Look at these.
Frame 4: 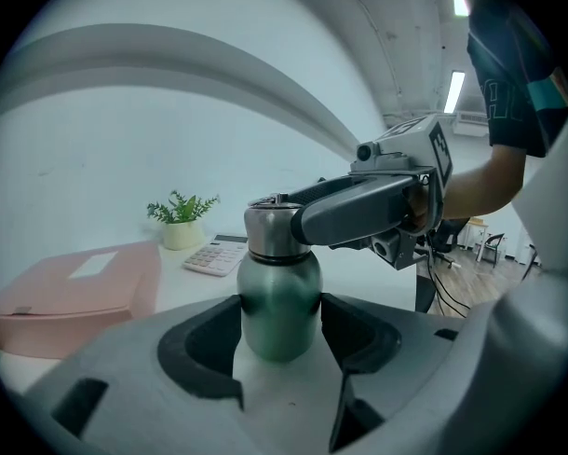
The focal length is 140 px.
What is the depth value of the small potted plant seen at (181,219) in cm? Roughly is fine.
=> 37 centimetres
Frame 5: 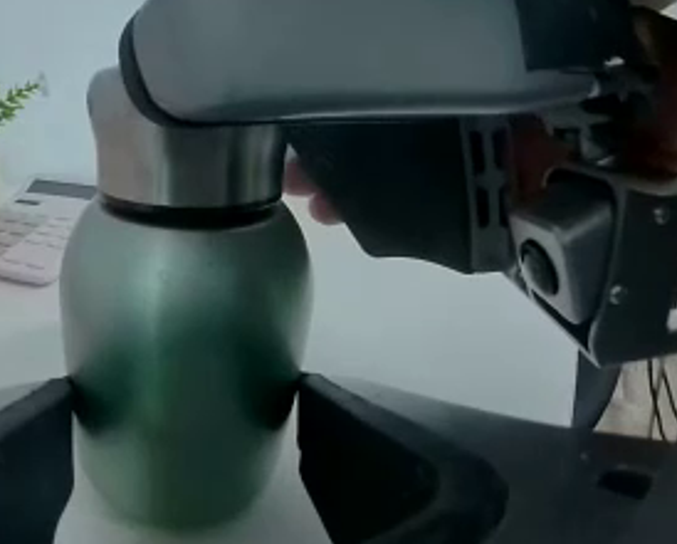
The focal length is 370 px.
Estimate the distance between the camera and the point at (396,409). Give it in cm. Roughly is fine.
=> 8 centimetres
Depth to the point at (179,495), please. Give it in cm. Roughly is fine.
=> 9 centimetres
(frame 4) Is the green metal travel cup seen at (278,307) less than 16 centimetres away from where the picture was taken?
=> Yes
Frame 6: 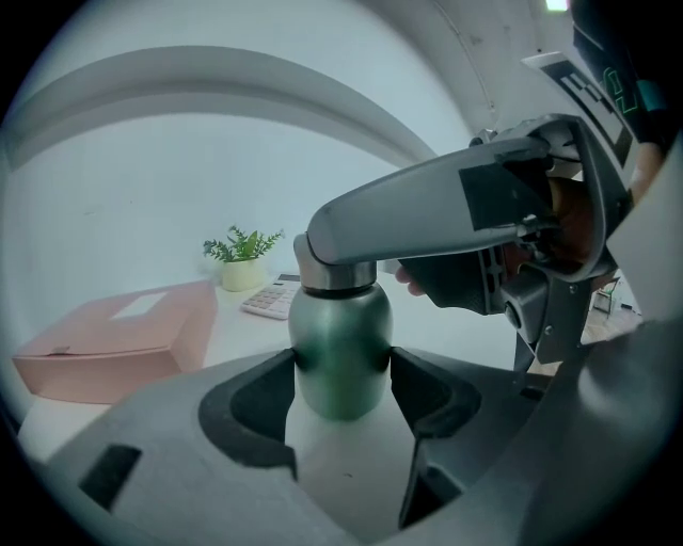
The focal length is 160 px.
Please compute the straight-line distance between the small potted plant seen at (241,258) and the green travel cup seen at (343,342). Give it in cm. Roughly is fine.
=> 44 centimetres
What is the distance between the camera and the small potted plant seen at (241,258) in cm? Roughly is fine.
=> 40 centimetres
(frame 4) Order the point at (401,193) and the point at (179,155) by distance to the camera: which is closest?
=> The point at (401,193)
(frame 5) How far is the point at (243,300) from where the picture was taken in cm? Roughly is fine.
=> 7 centimetres
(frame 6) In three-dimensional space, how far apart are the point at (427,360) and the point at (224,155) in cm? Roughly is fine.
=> 65 centimetres
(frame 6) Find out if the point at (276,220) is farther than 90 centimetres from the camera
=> No
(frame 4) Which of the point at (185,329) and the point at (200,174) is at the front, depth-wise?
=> The point at (185,329)
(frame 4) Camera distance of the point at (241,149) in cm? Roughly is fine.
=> 55 centimetres
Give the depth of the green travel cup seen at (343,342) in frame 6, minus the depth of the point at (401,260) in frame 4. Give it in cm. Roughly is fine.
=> -5 centimetres
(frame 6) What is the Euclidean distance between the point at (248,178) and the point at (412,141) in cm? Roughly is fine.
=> 93 centimetres
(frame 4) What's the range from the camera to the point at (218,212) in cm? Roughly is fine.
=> 53 centimetres
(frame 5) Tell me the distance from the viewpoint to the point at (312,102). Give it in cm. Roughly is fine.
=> 5 centimetres
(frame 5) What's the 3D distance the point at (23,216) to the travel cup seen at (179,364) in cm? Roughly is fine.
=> 29 centimetres
